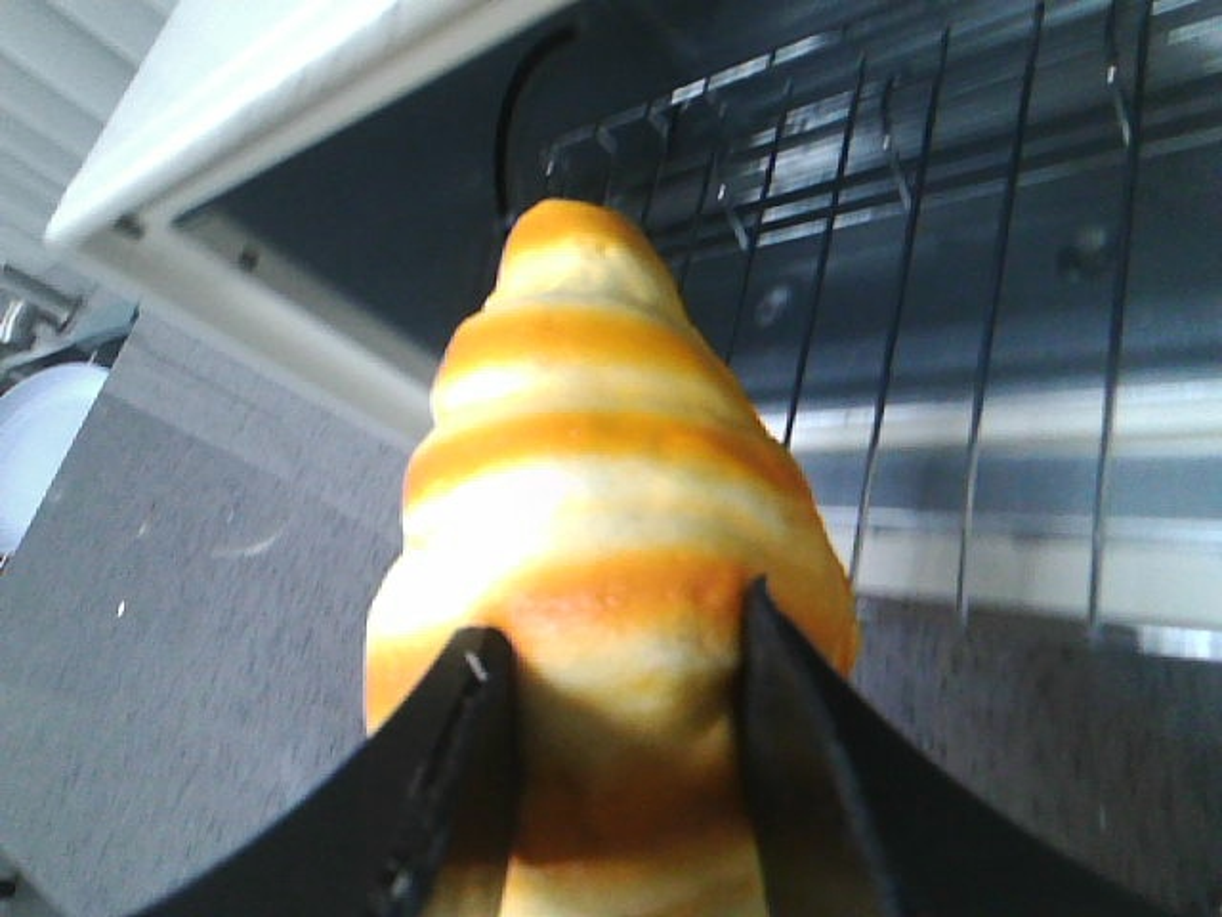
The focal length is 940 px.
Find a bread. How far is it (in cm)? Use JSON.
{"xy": [600, 491], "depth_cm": 10.5}
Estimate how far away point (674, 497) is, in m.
0.108
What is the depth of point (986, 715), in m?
0.238
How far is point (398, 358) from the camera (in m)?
0.306
